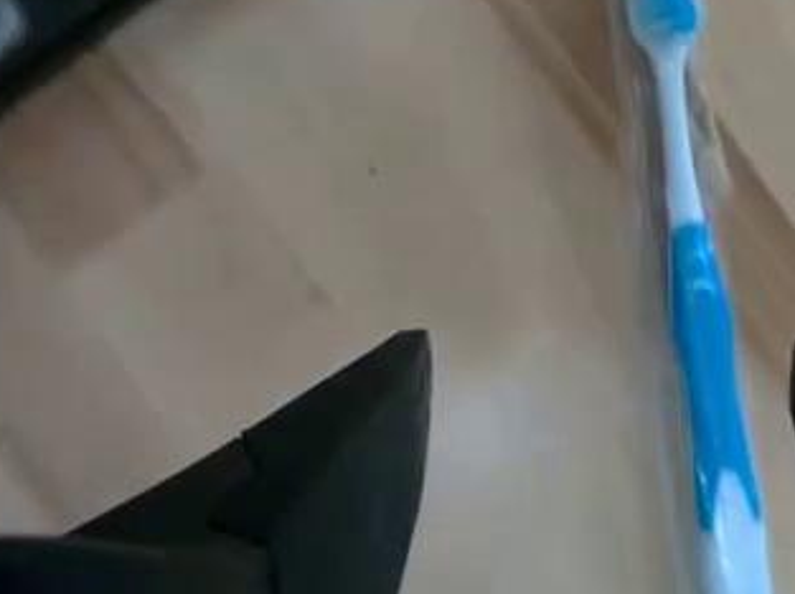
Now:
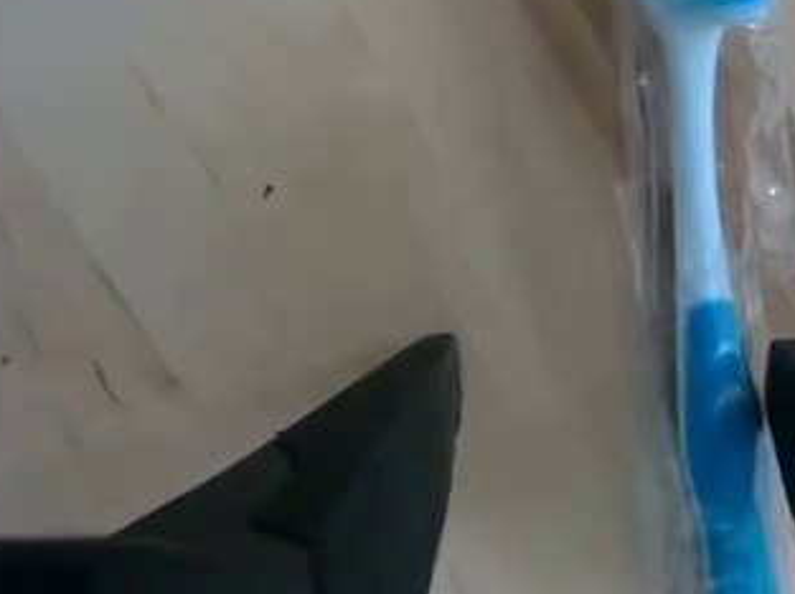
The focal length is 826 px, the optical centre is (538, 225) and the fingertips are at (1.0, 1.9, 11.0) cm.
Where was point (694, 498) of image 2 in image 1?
[671, 353]
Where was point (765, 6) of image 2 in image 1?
[698, 29]
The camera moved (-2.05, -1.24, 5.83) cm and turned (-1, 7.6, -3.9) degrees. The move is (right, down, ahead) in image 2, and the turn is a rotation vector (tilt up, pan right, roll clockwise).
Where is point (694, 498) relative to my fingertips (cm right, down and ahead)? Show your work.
Match in image 1: (671, 353)
Lens distortion: small
With the camera's turn undone = (671, 353) rotated by (1, -7.6, 3.9) degrees = (552, 342)
Shift in y = 342 - 498 = -156 px
Pixels from centre = 342 - 225 = 117 px
Depth = (focal length · move down - pixels from centre · move ahead) / shift = (826 · (-1.24) - 117 · 5.83) / (-156) = (-1024.24 - 682.11) / (-156) = -1706.35 / (-156) = 10.9 cm
Right of the camera = (x - centre x) · depth / focal length = (694 - 538) · 10.9 / 826 = 2.1 cm
Down from the camera = (y - centre y) · depth / focal length = (498 - 225) · 10.9 / 826 = 3.6 cm
From the fingertips = (right, down, depth) - fingertips = (2.1, 3.6, 10.9) - (1.0, 1.9, 11.0) = (1.1, 1.7, -0.1) cm
Between the fingers? maybe
